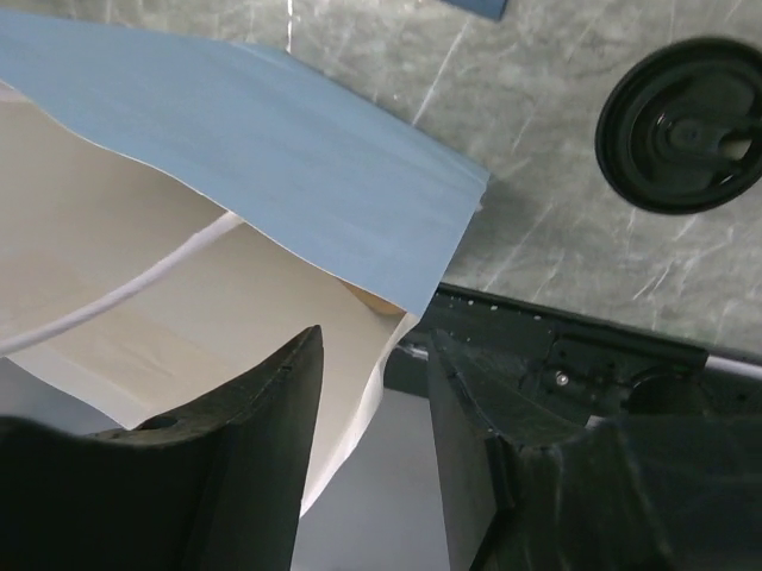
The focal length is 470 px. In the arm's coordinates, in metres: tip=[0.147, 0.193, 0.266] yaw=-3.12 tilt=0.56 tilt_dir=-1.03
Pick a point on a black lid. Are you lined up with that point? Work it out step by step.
Black lid: at (679, 133)
Where the gripper would land: (483, 187)
Gap right in the image ≈ 0.109 m
Gap up in the image ≈ 0.054 m
Image right, in the arm's axes = (cos(yaw), sin(yaw)) = (cos(-3.12), sin(-3.12)) = (-1.000, -0.022)
Image up, in the arm's axes = (-sin(yaw), cos(yaw)) = (0.022, -1.000)
Move = gap right × image right + gap up × image up = 0.109 × (-1.000, -0.022) + 0.054 × (0.022, -1.000) = (-0.108, -0.056) m
Target = tip + move = (0.147, 0.193) + (-0.108, -0.056) = (0.039, 0.137) m
Distance to move = √((-0.108)² + (-0.056)²) = 0.122 m
Lined up (within 0.02 m)? 0.122 ≥ 0.02, so no
